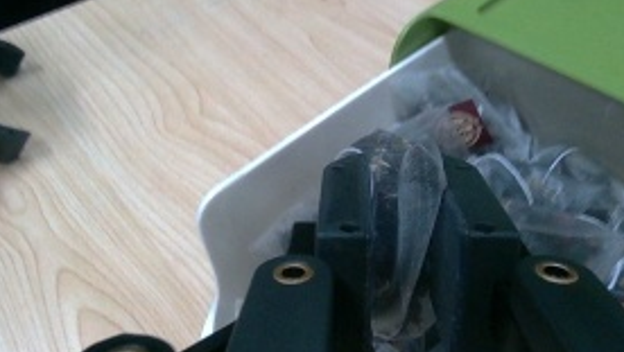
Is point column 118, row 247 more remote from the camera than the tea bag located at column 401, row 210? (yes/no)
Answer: Yes.
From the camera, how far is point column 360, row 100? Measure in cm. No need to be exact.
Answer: 16 centimetres.
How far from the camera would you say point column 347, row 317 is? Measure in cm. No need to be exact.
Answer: 8 centimetres.
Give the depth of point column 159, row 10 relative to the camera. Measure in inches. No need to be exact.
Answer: 17 inches.
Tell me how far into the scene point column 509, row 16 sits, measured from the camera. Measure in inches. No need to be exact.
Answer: 7 inches.
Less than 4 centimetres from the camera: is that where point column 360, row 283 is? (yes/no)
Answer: No.
